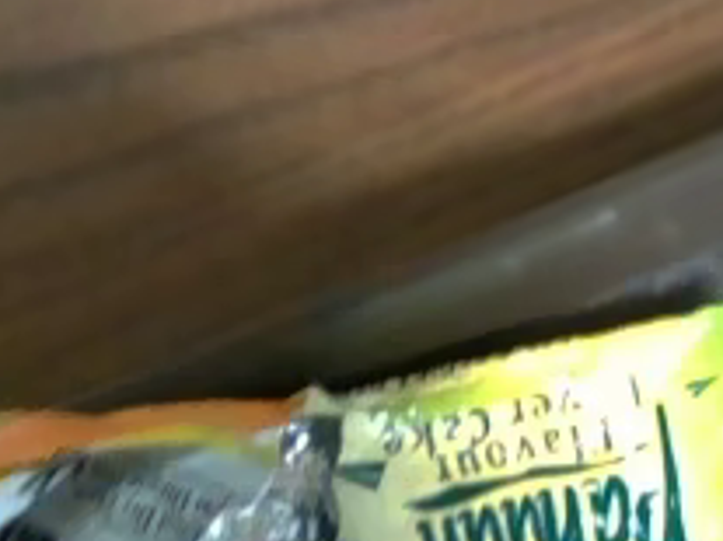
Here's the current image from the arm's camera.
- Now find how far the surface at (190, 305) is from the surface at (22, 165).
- Approximately 1.3 inches
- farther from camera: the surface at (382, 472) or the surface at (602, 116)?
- The surface at (602, 116)
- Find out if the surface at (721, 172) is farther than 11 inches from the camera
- No
